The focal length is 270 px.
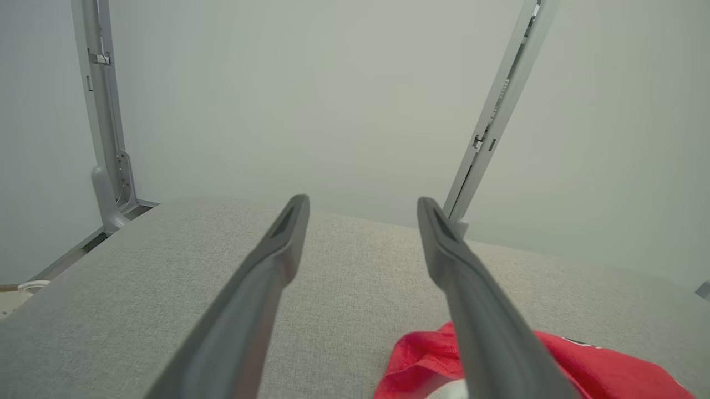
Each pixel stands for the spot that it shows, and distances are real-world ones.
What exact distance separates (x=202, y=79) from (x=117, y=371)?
686 millimetres

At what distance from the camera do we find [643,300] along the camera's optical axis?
1.415ft

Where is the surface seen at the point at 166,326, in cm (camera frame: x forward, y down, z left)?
(24.4, 12.5, 17.2)

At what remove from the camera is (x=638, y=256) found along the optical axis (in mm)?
888

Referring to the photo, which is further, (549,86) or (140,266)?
(549,86)

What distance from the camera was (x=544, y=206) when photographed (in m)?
0.823

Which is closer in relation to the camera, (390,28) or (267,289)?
(267,289)

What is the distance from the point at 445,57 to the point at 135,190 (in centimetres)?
99.4

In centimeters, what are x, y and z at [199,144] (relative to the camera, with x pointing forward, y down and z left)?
(77.5, -13.2, 44.3)

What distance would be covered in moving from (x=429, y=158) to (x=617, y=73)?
1.673 feet

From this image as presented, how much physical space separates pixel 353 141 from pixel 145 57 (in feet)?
1.878

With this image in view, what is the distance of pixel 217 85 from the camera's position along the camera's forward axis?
27.66 inches

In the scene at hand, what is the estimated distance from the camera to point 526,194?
0.810 metres

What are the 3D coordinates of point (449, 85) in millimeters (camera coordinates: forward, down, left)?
(688, -268, -244)

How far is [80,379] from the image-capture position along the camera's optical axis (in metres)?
0.193

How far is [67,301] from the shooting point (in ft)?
0.820

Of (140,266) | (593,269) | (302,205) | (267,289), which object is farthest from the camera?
(593,269)

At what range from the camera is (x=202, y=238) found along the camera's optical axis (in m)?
0.359

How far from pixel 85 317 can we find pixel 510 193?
36.40 inches

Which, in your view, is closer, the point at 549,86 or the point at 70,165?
the point at 70,165

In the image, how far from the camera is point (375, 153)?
2.537ft

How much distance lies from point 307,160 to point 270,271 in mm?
732

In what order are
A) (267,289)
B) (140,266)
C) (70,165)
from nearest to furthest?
(267,289)
(140,266)
(70,165)
